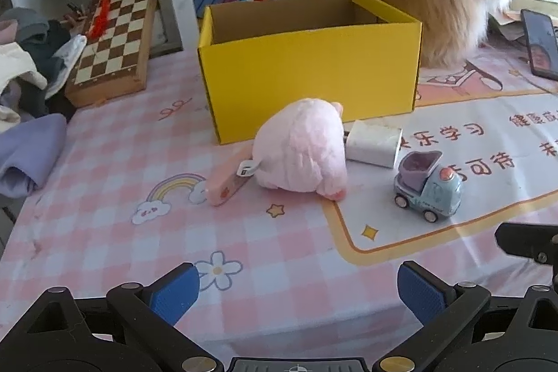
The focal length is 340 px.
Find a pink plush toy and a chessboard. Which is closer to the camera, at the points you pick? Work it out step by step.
Pink plush toy: at (299, 144), depth ~ 25.7 cm
Chessboard: at (111, 69), depth ~ 47.0 cm
Compare the depths: 25.7 < 47.0
Answer: pink plush toy
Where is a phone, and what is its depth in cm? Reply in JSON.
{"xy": [541, 40], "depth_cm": 48.8}
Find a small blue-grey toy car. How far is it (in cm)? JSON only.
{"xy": [430, 189], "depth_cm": 25.8}
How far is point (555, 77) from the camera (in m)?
0.47
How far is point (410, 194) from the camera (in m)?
0.27
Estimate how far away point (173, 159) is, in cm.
36.0
